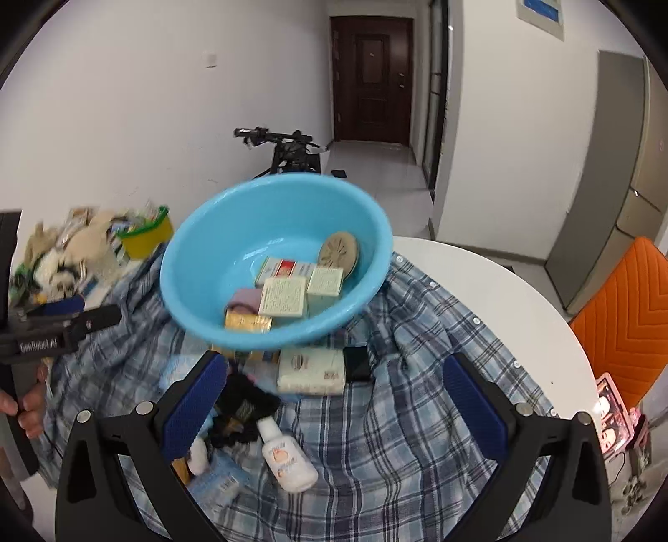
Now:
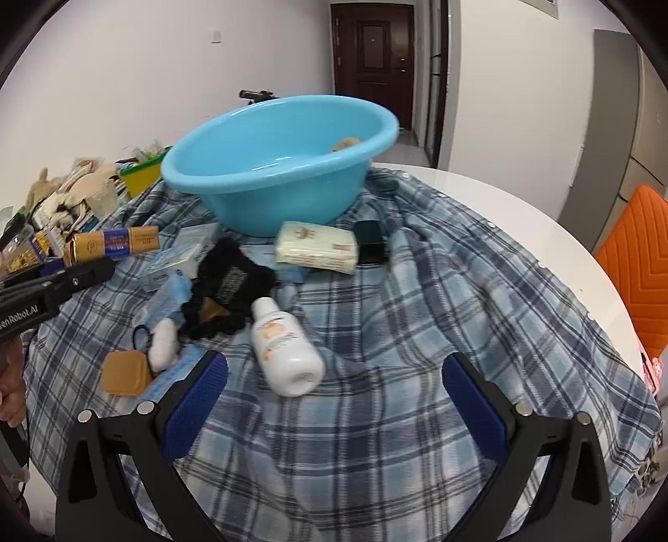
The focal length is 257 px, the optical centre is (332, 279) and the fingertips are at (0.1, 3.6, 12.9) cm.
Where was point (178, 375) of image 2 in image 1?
[214, 483]
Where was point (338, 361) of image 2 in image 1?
[329, 475]
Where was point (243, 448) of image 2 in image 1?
[267, 528]
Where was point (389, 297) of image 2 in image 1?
[369, 428]
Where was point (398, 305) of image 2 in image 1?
[376, 434]
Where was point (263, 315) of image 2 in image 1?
[271, 438]
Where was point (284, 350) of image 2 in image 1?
[290, 472]
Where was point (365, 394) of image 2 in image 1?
[348, 497]
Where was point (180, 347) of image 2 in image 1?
[210, 456]
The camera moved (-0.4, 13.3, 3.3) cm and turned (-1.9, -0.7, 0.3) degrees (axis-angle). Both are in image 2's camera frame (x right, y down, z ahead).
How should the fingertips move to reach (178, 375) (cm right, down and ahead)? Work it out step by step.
In image 1: (214, 483)
Lens distortion: too large to triangulate
Estimated depth ~ 15.5 cm
Right of the camera ~ -11.3 cm
Down from the camera ~ 7.1 cm
From the fingertips = (right, down, depth) - fingertips = (-11.3, 7.1, 15.5) - (0.1, 3.6, 12.9) = (-11.4, 3.5, 2.6) cm
Would closing now pinch that exact spot? no
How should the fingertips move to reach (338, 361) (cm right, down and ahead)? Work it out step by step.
In image 1: (329, 475)
Lens distortion: too large to triangulate
Estimated depth ~ 17.8 cm
Right of the camera ~ 0.4 cm
Down from the camera ~ 5.9 cm
From the fingertips = (right, down, depth) - fingertips = (0.4, 5.9, 17.8) - (0.1, 3.6, 12.9) = (0.3, 2.3, 4.9) cm
Would closing now pinch that exact spot? no
